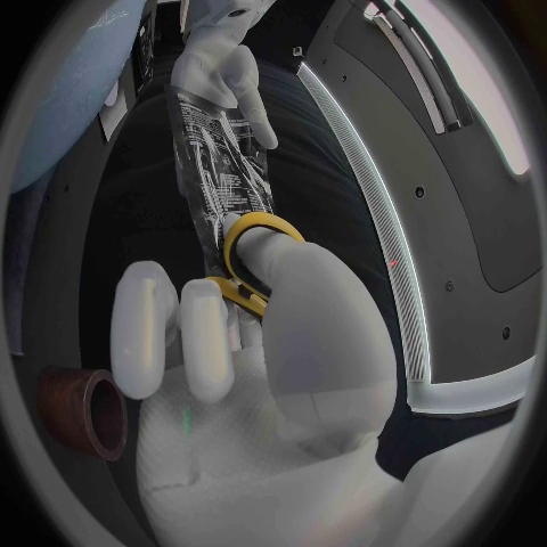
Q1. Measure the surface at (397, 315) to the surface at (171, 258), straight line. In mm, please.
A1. 1614 millimetres

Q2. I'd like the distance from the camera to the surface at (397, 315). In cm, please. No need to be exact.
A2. 105 centimetres

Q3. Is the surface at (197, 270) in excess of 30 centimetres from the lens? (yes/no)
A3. yes

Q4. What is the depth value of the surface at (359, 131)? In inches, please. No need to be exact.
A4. 47 inches

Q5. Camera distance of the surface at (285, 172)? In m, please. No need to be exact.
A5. 0.89 metres

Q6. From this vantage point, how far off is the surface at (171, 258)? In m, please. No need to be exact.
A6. 0.50 metres

